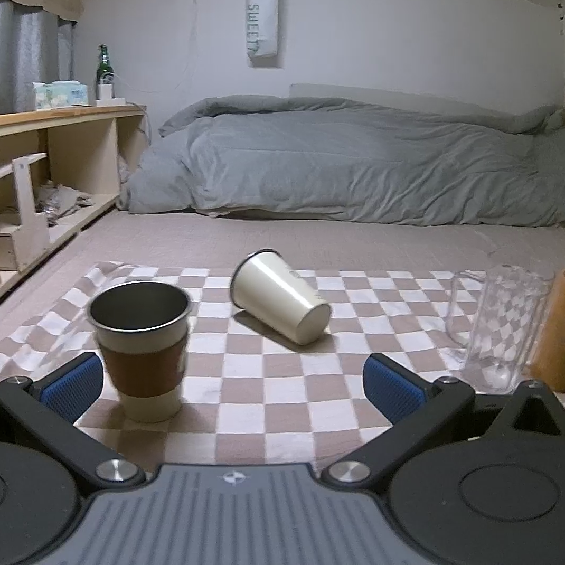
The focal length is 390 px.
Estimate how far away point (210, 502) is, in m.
0.053
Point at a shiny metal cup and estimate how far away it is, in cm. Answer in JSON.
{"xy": [142, 353], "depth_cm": 27.5}
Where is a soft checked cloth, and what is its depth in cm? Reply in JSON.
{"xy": [265, 386], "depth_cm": 36.4}
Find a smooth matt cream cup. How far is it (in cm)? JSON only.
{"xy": [281, 303], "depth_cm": 42.2}
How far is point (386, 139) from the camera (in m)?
1.215
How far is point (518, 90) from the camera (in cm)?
129.2
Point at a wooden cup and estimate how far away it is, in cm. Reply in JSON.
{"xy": [558, 354], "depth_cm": 29.9}
